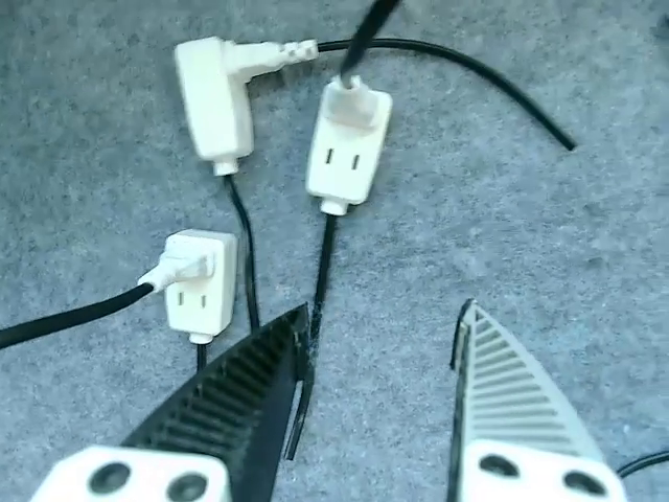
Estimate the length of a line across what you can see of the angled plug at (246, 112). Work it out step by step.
True size ≈ 4.5 cm
Edges: (246, 44), (246, 155)
Apparent size = 155 - 44 = 111 px
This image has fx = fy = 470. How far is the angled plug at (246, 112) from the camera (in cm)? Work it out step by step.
Depth = focal length · true size / apparent size = 470 · 4.5 / 111 = 19.1 cm
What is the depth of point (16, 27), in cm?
22.6
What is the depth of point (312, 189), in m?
0.209
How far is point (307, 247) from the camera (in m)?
0.232
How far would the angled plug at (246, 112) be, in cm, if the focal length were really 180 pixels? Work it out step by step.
Depth = focal length · true size / apparent size = 180 · 4.5 / 111 = 7.3 cm
